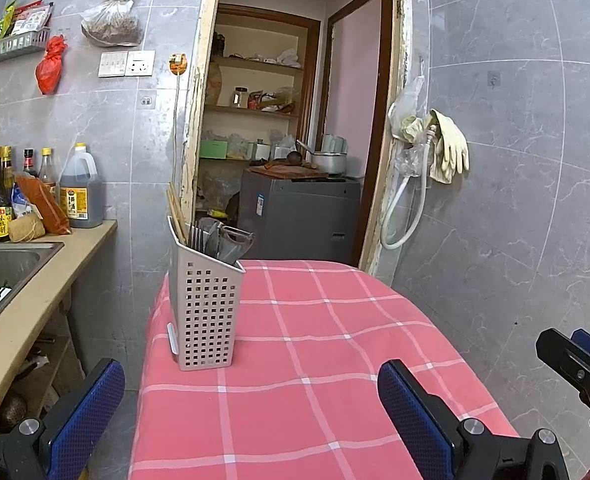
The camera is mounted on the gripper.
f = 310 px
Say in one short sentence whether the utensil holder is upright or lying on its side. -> The utensil holder is upright.
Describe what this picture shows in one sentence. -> A kitchen with grey tiled walls has a perforated holder of utensils on a pink checked table covering, a counter with bottles and a sink on the left, and a doorway leading to cluttered shelves, with dark gripper fingers at the bottom and right edges.
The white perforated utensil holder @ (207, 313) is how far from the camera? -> 322 mm
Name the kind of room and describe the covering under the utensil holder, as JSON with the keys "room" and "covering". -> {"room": "kitchen", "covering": "pink cloth with white checked lines"}
